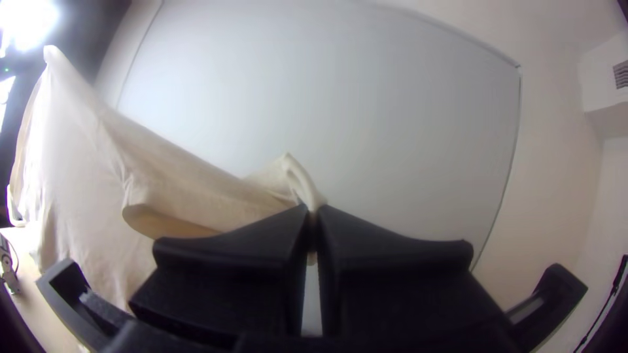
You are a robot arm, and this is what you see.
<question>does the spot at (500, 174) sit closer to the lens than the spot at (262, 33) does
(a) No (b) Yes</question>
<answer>(b) Yes</answer>
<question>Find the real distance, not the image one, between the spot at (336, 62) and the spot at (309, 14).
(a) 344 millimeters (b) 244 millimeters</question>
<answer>(b) 244 millimeters</answer>
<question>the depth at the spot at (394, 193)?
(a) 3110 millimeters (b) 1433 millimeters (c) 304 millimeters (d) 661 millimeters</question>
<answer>(d) 661 millimeters</answer>
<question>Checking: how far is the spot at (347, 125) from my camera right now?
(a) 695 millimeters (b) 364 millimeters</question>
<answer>(a) 695 millimeters</answer>
